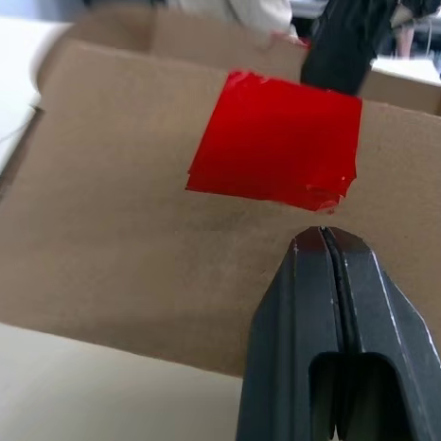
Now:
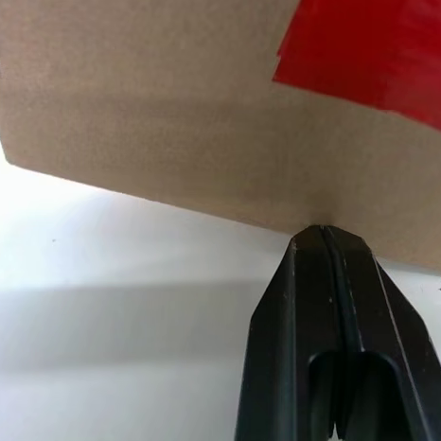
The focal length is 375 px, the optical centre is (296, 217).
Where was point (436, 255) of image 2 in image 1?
hidden
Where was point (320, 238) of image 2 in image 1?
on the gripper
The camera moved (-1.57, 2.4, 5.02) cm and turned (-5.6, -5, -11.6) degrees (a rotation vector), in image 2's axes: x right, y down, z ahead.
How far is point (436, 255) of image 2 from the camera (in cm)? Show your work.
In image 1: hidden, so can't triangulate
Depth ≈ 10.4 cm
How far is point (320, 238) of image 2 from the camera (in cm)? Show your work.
In image 1: it moves with the camera, so can't triangulate
Depth ≈ 7.3 cm
